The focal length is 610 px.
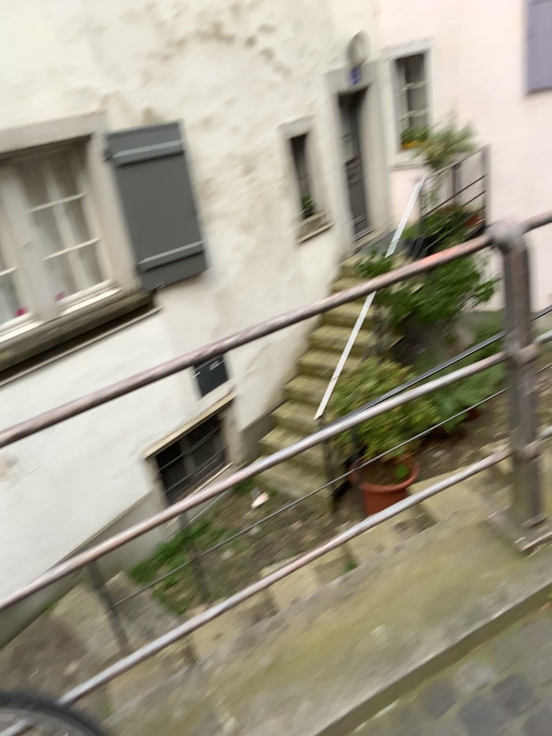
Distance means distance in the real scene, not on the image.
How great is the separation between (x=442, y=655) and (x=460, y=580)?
0.22m

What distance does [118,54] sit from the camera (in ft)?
14.7

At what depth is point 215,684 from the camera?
1631mm

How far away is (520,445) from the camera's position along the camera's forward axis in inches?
67.8

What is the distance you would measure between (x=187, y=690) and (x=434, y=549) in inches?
32.6

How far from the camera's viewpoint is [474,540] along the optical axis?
1.88 m

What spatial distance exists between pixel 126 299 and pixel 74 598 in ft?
7.42

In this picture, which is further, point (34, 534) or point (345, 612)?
point (34, 534)

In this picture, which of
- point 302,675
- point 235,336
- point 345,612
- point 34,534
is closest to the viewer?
point 235,336

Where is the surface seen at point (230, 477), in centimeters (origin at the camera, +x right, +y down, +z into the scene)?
(-11, 26, 142)

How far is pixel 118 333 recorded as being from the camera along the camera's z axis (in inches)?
188

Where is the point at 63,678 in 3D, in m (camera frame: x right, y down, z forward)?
(-1.36, 1.99, 3.88)

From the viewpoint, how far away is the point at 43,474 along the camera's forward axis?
4.37 meters

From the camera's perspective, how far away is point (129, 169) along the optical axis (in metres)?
4.57

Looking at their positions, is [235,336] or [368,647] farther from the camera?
[368,647]

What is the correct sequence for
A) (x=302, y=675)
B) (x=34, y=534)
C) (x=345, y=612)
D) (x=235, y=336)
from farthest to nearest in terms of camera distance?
(x=34, y=534)
(x=345, y=612)
(x=302, y=675)
(x=235, y=336)

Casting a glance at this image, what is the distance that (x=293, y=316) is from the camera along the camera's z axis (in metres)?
1.39

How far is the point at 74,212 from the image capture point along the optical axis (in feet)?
15.3

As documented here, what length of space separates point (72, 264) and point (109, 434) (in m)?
1.36

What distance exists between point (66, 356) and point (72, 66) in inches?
79.3

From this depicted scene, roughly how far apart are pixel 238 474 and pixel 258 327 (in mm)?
347

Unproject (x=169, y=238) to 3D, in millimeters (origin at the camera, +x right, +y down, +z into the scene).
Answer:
(-877, -1038, 4973)
